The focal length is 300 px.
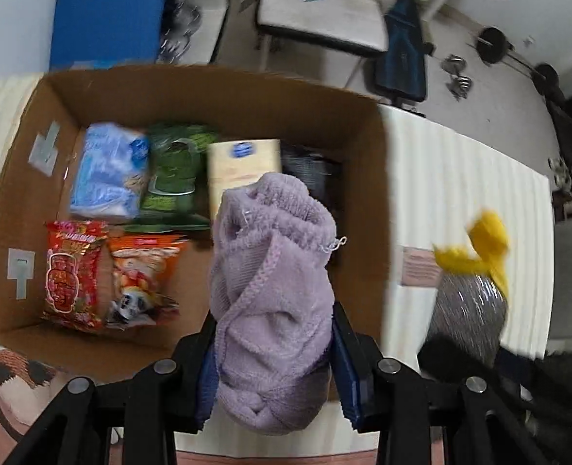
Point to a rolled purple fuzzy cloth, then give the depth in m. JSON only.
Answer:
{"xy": [272, 289], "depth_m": 0.091}

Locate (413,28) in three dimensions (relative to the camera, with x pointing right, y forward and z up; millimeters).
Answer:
(676, 1168, 1050)

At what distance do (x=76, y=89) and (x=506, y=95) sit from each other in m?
2.400

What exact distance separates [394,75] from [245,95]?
121.3 centimetres

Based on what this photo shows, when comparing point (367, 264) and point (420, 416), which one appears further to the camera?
point (367, 264)

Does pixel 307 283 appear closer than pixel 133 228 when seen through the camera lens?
Yes

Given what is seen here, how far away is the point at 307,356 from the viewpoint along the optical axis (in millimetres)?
95

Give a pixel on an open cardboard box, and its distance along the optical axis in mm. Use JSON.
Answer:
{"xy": [29, 172], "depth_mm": 192}

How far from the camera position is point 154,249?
272 millimetres

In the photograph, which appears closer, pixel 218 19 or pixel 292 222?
pixel 292 222

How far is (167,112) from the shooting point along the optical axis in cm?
28.0

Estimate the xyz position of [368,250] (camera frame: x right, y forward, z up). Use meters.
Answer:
(0.079, 0.277, -0.017)

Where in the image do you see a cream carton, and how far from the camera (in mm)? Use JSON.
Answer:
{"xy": [241, 172], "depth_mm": 274}

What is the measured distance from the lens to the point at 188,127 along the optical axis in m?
0.294

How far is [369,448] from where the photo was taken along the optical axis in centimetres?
31.6

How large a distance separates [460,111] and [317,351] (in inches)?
69.51

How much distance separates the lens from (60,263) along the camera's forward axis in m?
0.243

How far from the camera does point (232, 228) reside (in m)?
0.105

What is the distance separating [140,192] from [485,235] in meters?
0.291

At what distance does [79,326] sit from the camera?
242mm
